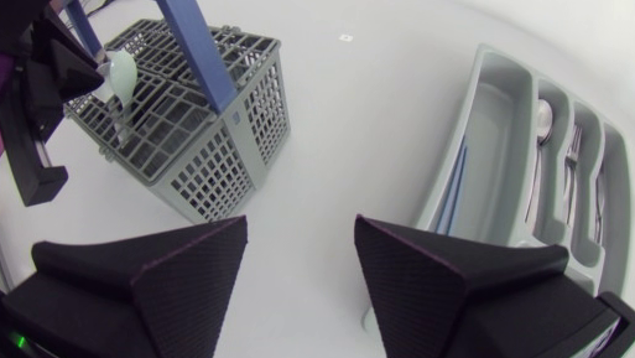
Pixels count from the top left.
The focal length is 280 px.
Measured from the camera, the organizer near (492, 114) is thirty-one centimetres away.
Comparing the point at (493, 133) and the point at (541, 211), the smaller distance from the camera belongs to the point at (541, 211).
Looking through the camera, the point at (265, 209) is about twenty-six centimetres away.
